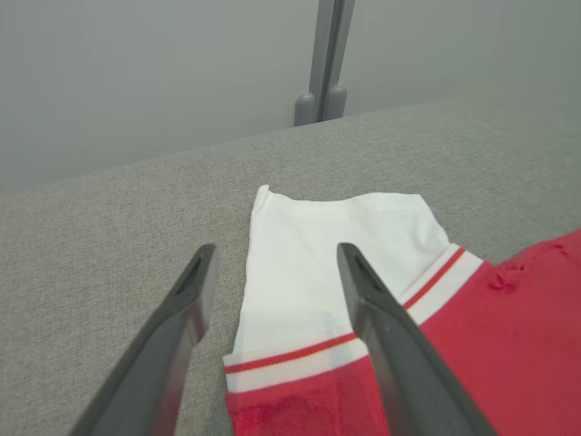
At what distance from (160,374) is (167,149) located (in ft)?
1.769

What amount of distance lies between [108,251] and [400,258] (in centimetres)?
19.1

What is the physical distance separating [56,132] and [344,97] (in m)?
0.508

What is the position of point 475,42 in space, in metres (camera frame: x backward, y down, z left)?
(-0.624, -0.367, -0.387)

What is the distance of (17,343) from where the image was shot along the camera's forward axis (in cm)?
15.3

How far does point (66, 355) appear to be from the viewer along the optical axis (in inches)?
5.87

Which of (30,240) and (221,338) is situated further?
(30,240)

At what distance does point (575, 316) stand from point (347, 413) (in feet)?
0.481

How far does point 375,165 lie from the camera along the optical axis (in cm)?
25.2

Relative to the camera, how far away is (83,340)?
155mm

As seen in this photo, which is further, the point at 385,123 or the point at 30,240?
the point at 385,123

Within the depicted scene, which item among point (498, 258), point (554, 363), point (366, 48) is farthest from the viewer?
point (366, 48)

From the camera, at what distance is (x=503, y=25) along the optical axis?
616 mm

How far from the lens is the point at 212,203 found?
222 mm

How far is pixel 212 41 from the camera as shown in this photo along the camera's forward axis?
0.442 m

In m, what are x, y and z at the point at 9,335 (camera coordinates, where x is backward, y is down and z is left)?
(-0.156, 0.066, 0.160)

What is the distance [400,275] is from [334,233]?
0.161ft

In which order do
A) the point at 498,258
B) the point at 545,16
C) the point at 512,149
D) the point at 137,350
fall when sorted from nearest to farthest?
the point at 137,350
the point at 498,258
the point at 512,149
the point at 545,16

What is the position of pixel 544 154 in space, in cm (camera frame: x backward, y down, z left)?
(-27.1, -5.9, -23.4)

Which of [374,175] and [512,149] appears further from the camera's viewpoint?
[512,149]

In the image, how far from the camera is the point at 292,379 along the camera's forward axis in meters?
0.138

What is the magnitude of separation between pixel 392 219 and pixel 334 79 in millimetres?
464

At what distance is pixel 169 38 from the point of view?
417mm
